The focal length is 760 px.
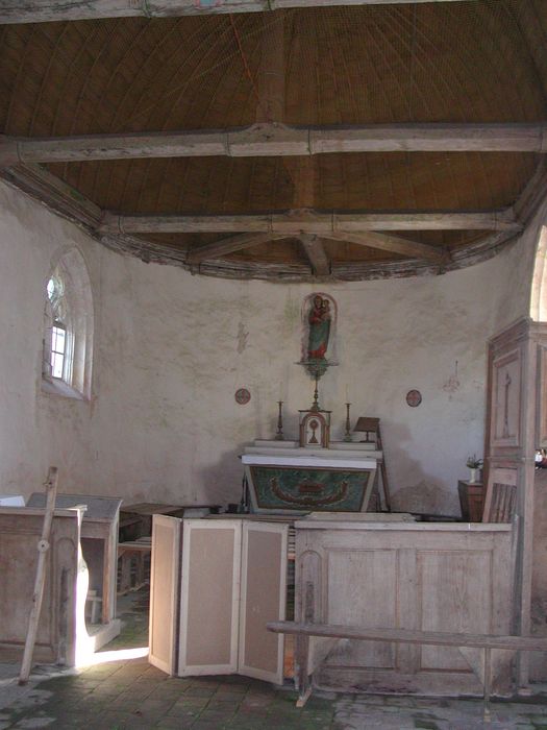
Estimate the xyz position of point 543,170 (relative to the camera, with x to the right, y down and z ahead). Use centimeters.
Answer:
(301, -217, 852)

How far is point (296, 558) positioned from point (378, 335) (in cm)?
755

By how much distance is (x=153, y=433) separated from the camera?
1217cm

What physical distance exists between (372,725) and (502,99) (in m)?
6.99

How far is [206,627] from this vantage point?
5.75m

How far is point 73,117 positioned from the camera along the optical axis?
359 inches

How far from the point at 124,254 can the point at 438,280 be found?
5.01 m

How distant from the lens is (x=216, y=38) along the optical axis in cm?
918

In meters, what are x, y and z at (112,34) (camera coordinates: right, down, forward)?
(-1.78, -3.64, 8.44)

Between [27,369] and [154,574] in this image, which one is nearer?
[154,574]

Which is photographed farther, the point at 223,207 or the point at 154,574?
the point at 223,207

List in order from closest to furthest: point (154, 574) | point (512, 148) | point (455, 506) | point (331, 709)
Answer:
point (331, 709) → point (154, 574) → point (512, 148) → point (455, 506)

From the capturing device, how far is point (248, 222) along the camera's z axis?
34.6ft

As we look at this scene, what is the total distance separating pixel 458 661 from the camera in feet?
18.2

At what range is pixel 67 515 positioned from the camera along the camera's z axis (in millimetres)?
5918

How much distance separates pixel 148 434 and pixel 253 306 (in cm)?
286

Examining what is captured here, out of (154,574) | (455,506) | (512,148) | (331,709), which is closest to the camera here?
(331,709)

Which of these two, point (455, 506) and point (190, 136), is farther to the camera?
point (455, 506)

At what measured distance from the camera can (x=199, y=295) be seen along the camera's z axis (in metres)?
12.9

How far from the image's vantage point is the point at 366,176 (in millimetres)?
11578

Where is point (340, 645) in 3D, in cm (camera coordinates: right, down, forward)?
(49, 205, 560)

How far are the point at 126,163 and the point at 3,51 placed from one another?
301 cm

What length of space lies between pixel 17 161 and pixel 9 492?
3555mm
